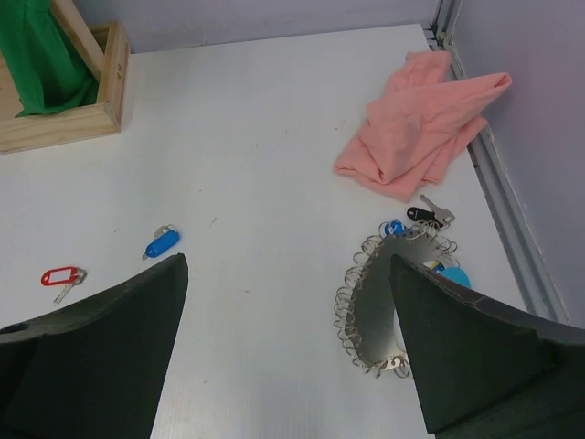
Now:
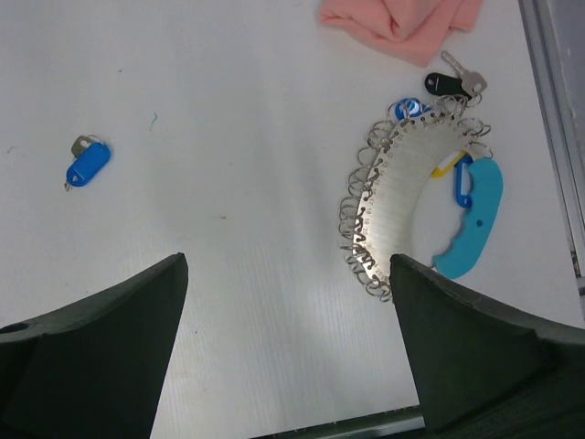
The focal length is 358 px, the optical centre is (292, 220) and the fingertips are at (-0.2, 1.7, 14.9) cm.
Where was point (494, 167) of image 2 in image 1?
[463, 274]
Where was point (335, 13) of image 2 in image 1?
[344, 165]
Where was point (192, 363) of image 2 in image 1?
[195, 411]
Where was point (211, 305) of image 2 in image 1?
[223, 358]
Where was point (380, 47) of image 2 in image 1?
[374, 188]
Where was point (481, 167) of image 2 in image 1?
[451, 273]
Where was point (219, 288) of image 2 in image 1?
[232, 346]
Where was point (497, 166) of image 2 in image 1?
[465, 274]
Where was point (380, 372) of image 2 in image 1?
out of view
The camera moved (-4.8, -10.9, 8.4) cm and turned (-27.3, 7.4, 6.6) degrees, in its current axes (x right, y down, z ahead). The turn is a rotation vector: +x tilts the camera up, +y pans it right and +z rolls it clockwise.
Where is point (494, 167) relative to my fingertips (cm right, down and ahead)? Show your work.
In image 1: (463, 274)
Lens distortion: small
Without the rotation = (463, 274) rotated by (27.3, -7.4, -6.6) degrees = (411, 82)
Disparity in y = 82 − 167 = -85 px
Pixels from centre = 82 − 220 = -138 px
Depth = (focal length × move down − pixels from centre × move ahead) ÷ disparity = (358 × (-10.9) − (-138) × 8.4) ÷ (-85) = (-3902.2 − (-1159.2)) ÷ (-85) = -2743 ÷ (-85) = 32.3 cm
Right of the camera ≈ 18.5 cm
Down from the camera ≈ -4.8 cm
Offset = (right, down, depth) − fingertips = (18.5, -4.8, 32.3) − (-0.2, 1.7, 14.9) = (18.7, -6.5, 17.4) cm
Would the fingertips close on that exact spot? no
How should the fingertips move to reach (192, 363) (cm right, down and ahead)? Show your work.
In image 1: (195, 411)
Lens distortion: small
Without the rotation = (195, 411) rotated by (27.3, -7.4, -6.6) degrees = (170, 239)
Disparity in y = 239 − 363 = -124 px
Pixels from centre = 239 − 220 = 19 px
Depth = (focal length × move down − pixels from centre × move ahead) ÷ disparity = (358 × (-10.9) − 19 × 8.4) ÷ (-124) = (-3902.2 − 159.6) ÷ (-124) = -4061.8 ÷ (-124) = 32.8 cm
Right of the camera = (x − centre x) × depth ÷ focal length = (192 − 292) × 32.8 ÷ 358 = -9.2 cm
Down from the camera = (y − centre y) × depth ÷ focal length = (363 − 220) × 32.8 ÷ 358 = 13.1 cm
Offset = (right, down, depth) − fingertips = (-9.2, 13.1, 32.8) − (-0.2, 1.7, 14.9) = (-9.0, 11.4, 17.9) cm
Would the fingertips close on that exact spot? no
